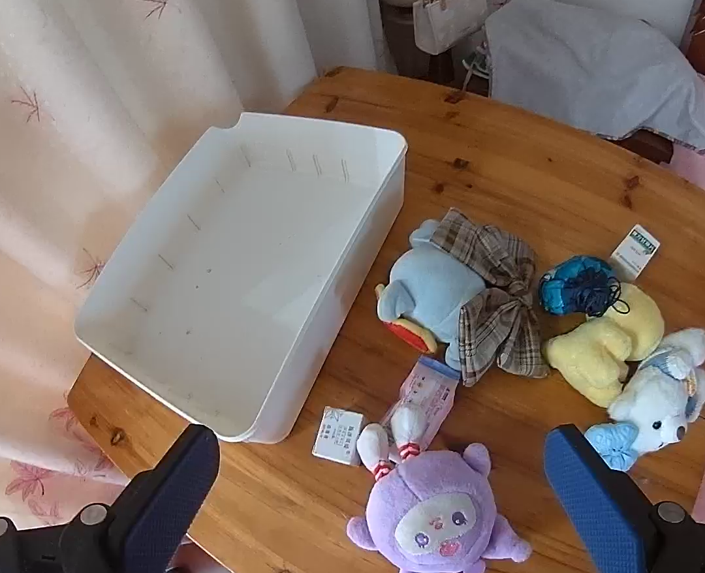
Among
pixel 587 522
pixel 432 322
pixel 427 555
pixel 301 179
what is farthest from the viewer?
pixel 301 179

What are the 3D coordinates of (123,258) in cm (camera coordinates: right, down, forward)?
(-25.4, -3.5, 39.5)

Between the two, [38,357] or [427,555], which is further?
[38,357]

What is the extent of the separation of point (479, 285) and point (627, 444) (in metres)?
0.17

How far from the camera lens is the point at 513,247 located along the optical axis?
0.34 metres

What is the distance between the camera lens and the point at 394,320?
0.31 meters

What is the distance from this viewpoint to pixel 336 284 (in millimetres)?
316

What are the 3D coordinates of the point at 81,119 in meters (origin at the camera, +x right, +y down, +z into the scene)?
(-0.292, -0.185, 0.334)

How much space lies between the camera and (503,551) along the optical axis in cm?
22.2

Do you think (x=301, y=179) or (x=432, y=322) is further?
(x=301, y=179)

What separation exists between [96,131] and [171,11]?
154mm

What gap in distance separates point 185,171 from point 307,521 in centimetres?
38.0

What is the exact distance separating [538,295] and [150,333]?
0.39 m

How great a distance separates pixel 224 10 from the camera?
0.38 meters

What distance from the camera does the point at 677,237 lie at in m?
0.38

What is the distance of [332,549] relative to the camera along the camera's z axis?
0.909ft

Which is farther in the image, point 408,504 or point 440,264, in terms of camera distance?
point 440,264

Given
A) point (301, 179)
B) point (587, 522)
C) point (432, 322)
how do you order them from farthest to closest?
1. point (301, 179)
2. point (432, 322)
3. point (587, 522)

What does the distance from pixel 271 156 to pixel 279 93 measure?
0.438 feet

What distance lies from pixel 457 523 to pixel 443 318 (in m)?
0.15

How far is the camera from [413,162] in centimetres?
47.0

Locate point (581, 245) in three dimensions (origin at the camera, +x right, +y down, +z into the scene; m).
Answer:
(0.248, -0.050, 0.388)

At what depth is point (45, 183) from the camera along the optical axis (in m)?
0.34
